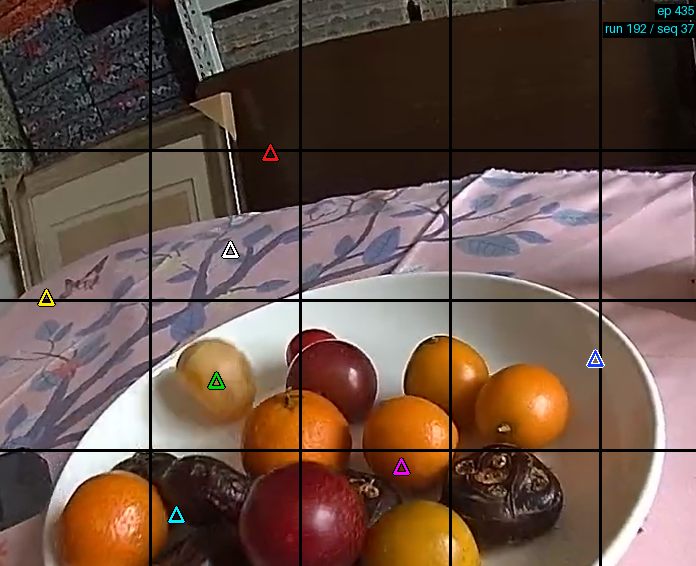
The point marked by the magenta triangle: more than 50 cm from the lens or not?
no
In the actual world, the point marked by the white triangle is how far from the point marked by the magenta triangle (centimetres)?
~37 cm
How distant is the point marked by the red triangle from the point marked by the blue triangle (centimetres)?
~105 cm
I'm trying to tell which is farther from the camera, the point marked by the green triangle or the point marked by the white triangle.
the point marked by the white triangle
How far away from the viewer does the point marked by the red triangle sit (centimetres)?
~123 cm
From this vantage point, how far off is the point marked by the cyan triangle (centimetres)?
~21 cm
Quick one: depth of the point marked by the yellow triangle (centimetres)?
~63 cm
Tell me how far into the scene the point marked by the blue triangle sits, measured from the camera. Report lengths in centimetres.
~25 cm
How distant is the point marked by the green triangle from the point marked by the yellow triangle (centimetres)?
~42 cm
